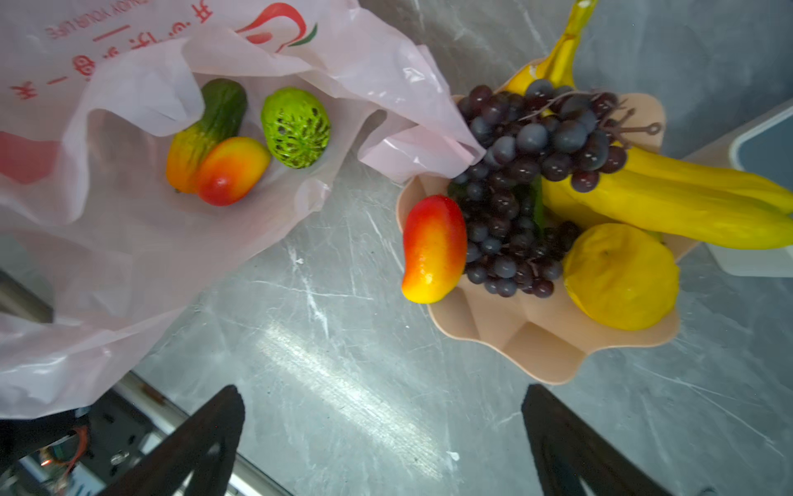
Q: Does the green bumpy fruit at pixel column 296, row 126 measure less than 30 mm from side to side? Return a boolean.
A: False
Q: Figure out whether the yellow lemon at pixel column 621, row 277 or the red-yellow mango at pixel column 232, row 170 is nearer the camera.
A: The yellow lemon.
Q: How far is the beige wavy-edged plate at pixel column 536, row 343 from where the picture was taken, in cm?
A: 24.5 cm.
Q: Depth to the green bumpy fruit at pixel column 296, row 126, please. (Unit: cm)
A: 26.5 cm.
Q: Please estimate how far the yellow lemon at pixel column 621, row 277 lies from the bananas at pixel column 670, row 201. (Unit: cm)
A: 6.0 cm.
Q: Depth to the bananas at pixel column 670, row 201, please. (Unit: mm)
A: 196 mm.
